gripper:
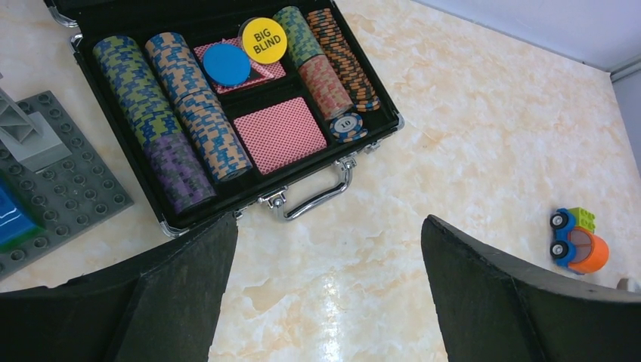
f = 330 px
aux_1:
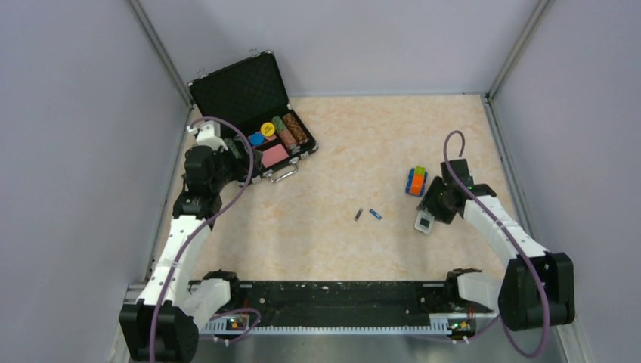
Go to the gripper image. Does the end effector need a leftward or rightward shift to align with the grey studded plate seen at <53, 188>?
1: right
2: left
2
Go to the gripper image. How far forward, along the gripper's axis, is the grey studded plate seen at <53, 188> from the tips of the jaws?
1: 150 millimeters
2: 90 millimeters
2
